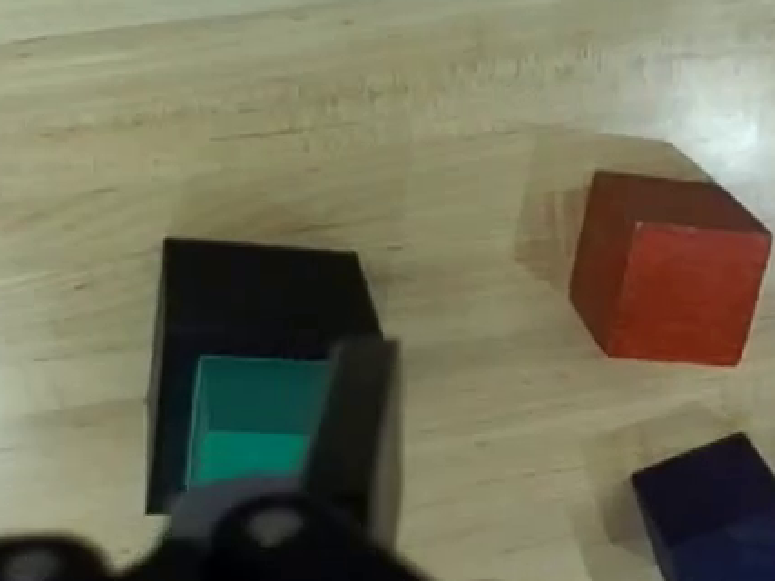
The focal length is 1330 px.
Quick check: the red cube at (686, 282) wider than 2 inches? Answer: yes
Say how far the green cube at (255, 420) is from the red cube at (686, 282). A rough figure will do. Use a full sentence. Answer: The direct distance between the green cube at (255, 420) and the red cube at (686, 282) works out to 6 inches.
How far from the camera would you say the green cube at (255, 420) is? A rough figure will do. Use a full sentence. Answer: The camera is separated from the green cube at (255, 420) by 15 inches.
